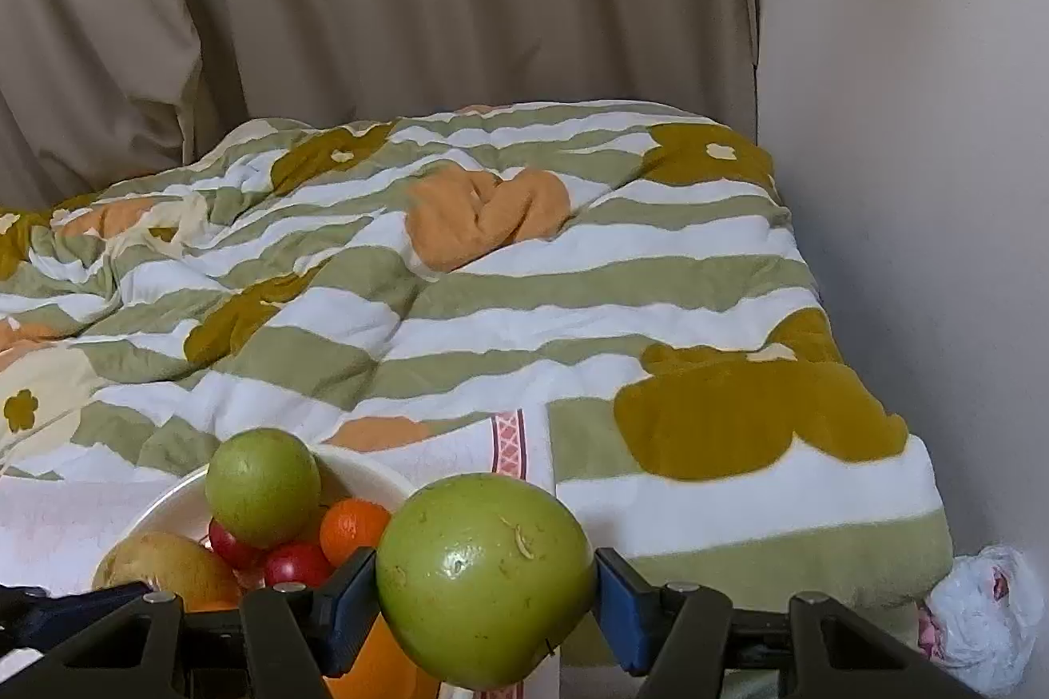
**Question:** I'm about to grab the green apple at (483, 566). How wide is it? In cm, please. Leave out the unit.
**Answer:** 4.5

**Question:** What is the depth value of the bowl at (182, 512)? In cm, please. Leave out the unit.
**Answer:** 27.8

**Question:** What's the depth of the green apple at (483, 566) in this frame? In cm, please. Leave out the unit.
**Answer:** 11.2

